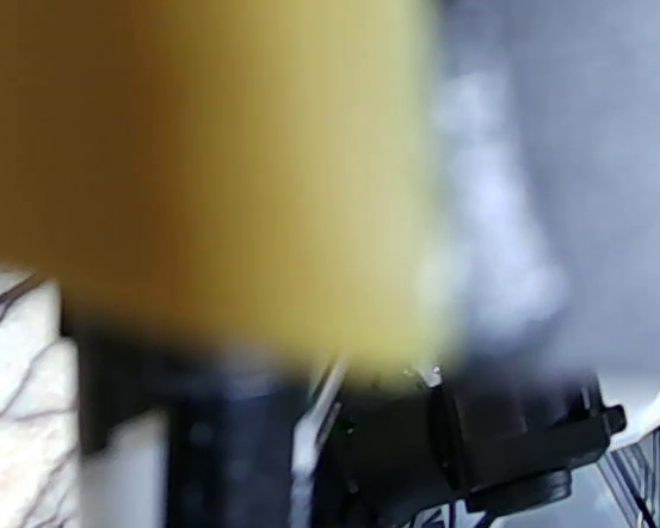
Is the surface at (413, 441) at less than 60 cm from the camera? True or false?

true

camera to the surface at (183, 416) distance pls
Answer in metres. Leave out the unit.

0.043

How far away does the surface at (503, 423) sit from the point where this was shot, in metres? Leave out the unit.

0.357

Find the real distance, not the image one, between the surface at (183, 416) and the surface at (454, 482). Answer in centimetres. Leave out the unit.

35.5

